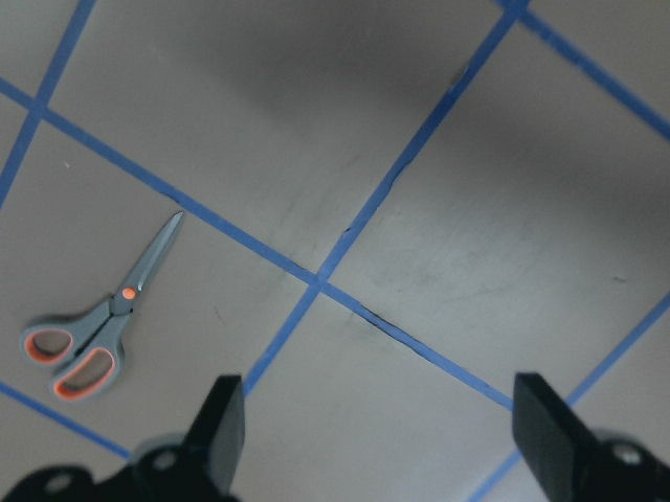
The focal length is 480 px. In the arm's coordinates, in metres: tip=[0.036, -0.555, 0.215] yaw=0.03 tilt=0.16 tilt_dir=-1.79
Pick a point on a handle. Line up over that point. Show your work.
Handle: pixel (96, 366)
Where the gripper would land: (365, 253)
Gap right in the picture: about -0.222 m
Gap up in the picture: about -0.097 m
Picture right, in the arm's axes = (cos(yaw), sin(yaw)) = (cos(0.03), sin(0.03)) = (1.000, 0.030)
Picture up, in the arm's axes = (-sin(yaw), cos(yaw)) = (-0.030, 1.000)
Move = gap right * picture right + gap up * picture up = -0.222 * (1.000, 0.030) + (-0.097) * (-0.030, 1.000) = (-0.219, -0.104) m
Target = tip + move = (0.036, -0.555) + (-0.219, -0.104) = (-0.183, -0.659) m
Length of the move = sqrt((-0.219)^2 + (-0.104)^2) = 0.242 m
Lined up to begin with (within 0.02 m)? 0.242 >= 0.02, so no
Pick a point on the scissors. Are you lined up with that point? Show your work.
Scissors: pixel (82, 345)
Where the gripper would land: (365, 253)
Gap right in the picture: about -0.228 m
Gap up in the picture: about -0.075 m
Picture right, in the arm's axes = (cos(yaw), sin(yaw)) = (cos(0.03), sin(0.03)) = (1.000, 0.030)
Picture up, in the arm's axes = (-sin(yaw), cos(yaw)) = (-0.030, 1.000)
Move = gap right * picture right + gap up * picture up = -0.228 * (1.000, 0.030) + (-0.075) * (-0.030, 1.000) = (-0.226, -0.082) m
Target = tip + move = (0.036, -0.555) + (-0.226, -0.082) = (-0.190, -0.637) m
Length of the move = sqrt((-0.226)^2 + (-0.082)^2) = 0.240 m
Lined up (within 0.02 m)? 0.240 >= 0.02, so no
